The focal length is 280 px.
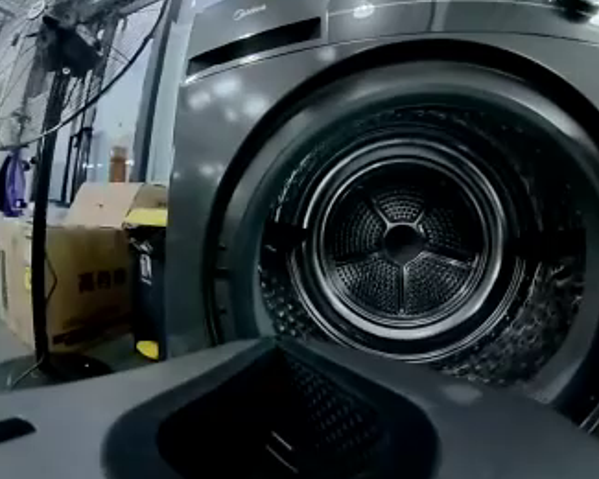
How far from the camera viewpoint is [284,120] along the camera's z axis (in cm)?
27.8

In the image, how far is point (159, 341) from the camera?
930mm

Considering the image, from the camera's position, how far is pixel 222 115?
0.972ft

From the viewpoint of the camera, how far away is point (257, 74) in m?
0.277

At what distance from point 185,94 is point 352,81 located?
0.716ft

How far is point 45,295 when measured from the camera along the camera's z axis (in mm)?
612

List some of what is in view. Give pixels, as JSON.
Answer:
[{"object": "drum", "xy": [422, 233]}]

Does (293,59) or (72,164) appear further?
(72,164)

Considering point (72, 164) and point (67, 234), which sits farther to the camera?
point (72, 164)

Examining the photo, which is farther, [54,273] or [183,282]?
[54,273]

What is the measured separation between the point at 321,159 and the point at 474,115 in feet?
0.545

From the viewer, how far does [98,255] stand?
969 millimetres

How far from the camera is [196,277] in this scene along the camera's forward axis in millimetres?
324

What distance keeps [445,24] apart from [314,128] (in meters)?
0.170

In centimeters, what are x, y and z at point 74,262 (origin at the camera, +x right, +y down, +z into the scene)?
(-83.1, 10.7, 86.4)

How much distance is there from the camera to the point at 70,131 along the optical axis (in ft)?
6.542

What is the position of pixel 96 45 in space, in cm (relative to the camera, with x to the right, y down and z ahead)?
(-59.7, -56.1, 58.2)

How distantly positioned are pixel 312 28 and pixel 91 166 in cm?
249.0
